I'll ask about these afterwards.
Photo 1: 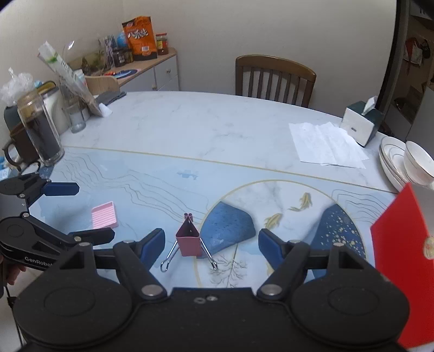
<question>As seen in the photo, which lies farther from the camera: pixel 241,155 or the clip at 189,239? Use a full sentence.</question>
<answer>For pixel 241,155 versus the clip at 189,239, the deeper object is pixel 241,155.</answer>
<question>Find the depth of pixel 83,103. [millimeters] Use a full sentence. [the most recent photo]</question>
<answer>The z-distance from the camera to pixel 83,103 is 442 mm.</answer>
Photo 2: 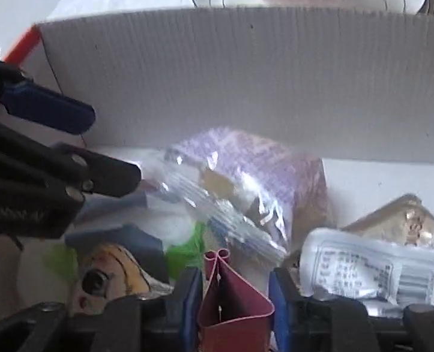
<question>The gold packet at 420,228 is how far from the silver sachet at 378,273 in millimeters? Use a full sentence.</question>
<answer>A straight line from the silver sachet at 378,273 to the gold packet at 420,228 would be 33 mm long.</answer>
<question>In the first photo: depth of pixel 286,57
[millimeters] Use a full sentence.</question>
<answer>The range from the camera to pixel 286,57 is 907 mm.</answer>
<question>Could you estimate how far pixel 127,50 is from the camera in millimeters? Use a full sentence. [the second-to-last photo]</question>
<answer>Seen from the camera, pixel 127,50 lies at a depth of 842 mm.</answer>
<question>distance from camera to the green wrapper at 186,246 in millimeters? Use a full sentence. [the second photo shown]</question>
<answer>The green wrapper at 186,246 is at a depth of 203 mm.</answer>
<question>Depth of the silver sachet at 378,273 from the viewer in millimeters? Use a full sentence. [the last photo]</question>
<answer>The silver sachet at 378,273 appears at a camera distance of 174 mm.</answer>
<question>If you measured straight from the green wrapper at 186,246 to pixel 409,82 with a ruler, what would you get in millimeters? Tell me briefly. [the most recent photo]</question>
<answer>Straight-line distance, the green wrapper at 186,246 to pixel 409,82: 146 mm.</answer>
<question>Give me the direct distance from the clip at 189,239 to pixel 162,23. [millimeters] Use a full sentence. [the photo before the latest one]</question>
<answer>In the real scene, the clip at 189,239 and pixel 162,23 are separated by 1236 mm, point to point.</answer>
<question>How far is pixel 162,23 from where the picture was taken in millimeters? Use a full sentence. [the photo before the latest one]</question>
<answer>In camera coordinates, pixel 162,23 has a depth of 874 mm.</answer>
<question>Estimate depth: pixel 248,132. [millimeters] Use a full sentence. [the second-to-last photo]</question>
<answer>The distance between the lens and pixel 248,132 is 416 mm.</answer>
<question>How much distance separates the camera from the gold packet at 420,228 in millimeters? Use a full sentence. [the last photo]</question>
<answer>The gold packet at 420,228 lies at roughly 186 mm from the camera.</answer>
